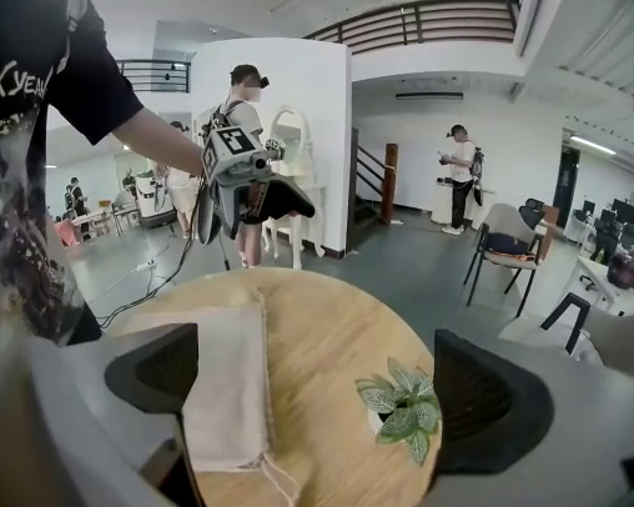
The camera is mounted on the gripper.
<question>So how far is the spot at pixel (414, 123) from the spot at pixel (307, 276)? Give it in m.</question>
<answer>roughly 4.09 m</answer>
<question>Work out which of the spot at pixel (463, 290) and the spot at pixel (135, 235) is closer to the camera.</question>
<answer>Going with the spot at pixel (463, 290).</answer>
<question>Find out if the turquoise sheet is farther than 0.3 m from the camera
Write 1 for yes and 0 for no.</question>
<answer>I can't tell, because I don't see any turquoise sheet.</answer>
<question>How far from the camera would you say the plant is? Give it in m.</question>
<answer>I'd estimate 0.15 m.</answer>
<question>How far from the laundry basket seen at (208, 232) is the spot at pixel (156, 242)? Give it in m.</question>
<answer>I'd need a view that shows the laundry basket, and this one doesn't.</answer>
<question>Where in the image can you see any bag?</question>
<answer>(222, 382)</answer>
